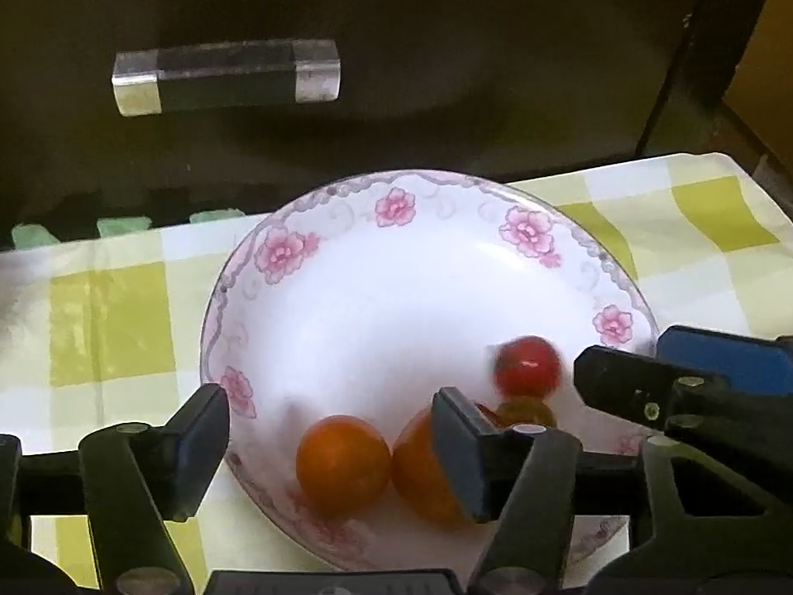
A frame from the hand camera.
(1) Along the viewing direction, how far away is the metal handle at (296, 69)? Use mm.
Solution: 237
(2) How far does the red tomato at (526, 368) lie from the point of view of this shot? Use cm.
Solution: 23.6
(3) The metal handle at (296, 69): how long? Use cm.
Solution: 9.1
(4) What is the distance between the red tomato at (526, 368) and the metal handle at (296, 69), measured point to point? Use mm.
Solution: 149
